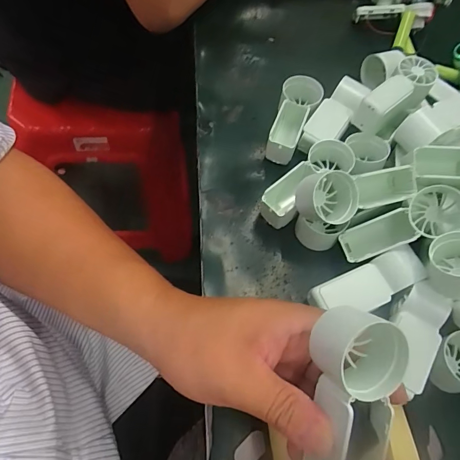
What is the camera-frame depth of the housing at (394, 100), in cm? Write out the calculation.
Opposite edges: (414, 55), (384, 139)
True size across the line of sight ≈ 8.6 cm
Size in the image = √((414 − 384)² + (139 − 55)²) = 89 px
Focal length ≈ 400 px
Depth = focal length × true size / size in the image = 400 × 8.6 / 89 = 38.7 cm
